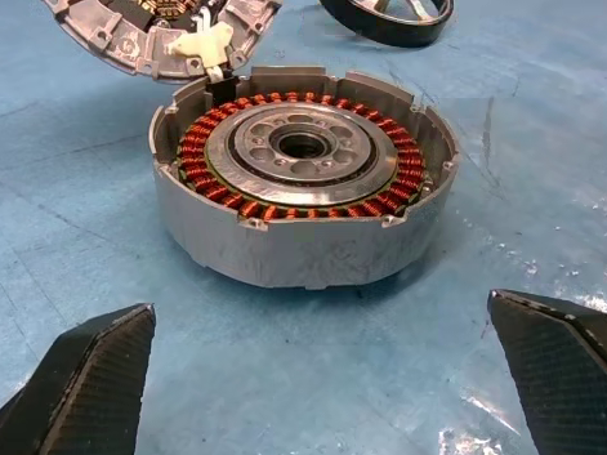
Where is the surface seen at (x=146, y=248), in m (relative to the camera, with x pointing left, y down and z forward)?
(0.050, 0.007, 0.160)

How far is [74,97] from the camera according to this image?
0.747ft

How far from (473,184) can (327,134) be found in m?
0.069

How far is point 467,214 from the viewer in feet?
0.612

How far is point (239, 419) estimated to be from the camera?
119 millimetres

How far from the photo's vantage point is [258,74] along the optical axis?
18.8cm

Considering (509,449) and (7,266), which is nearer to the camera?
(509,449)

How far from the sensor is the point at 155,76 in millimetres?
171

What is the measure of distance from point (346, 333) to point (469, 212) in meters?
0.076

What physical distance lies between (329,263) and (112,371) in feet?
0.214

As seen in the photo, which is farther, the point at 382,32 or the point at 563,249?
the point at 382,32

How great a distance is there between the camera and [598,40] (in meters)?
0.328

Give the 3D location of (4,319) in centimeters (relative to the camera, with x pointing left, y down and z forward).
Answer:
(8.3, 2.5, 13.4)

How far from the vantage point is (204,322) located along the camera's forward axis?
13.9 cm

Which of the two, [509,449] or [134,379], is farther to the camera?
[509,449]

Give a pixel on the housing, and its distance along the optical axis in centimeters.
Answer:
(304, 183), 14.3 centimeters

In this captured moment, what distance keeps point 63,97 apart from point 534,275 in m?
0.208

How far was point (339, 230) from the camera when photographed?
0.125 m
